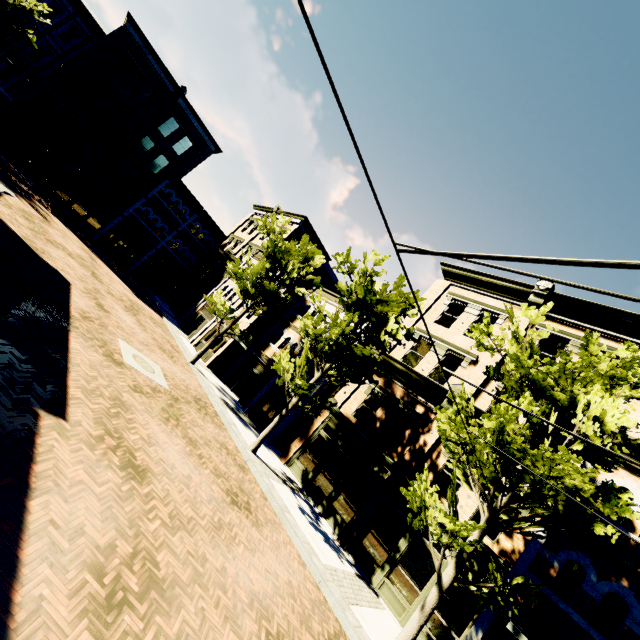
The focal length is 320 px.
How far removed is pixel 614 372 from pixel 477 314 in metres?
9.72

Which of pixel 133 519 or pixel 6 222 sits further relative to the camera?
pixel 6 222

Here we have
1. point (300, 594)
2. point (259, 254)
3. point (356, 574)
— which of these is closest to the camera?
point (300, 594)

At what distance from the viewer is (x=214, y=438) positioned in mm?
11836

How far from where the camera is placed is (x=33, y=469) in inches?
180

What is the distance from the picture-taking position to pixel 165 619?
14.2 feet

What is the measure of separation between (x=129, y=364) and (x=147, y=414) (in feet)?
9.38

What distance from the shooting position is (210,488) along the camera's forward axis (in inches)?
331

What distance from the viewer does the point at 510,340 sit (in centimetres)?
981

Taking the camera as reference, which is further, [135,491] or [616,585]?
[616,585]

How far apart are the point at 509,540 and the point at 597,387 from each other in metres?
7.07

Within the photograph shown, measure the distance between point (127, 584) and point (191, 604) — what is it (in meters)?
1.16

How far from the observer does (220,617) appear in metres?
5.13

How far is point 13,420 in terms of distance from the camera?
5.01m

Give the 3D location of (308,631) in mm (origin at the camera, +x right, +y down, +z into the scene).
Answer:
(-242, 6559, 6738)

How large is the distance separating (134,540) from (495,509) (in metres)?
8.70

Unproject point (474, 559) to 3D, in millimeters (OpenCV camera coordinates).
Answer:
(5352, 8297, 11086)

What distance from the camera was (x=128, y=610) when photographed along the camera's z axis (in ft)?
13.2

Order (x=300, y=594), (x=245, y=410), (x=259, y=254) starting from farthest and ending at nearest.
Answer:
1. (x=259, y=254)
2. (x=245, y=410)
3. (x=300, y=594)

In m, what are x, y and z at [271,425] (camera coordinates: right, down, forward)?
(-2.14, 4.65, 14.09)

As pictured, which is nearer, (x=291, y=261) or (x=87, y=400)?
(x=87, y=400)

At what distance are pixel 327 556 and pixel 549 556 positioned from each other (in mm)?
6930

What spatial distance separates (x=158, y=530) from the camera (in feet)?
18.4
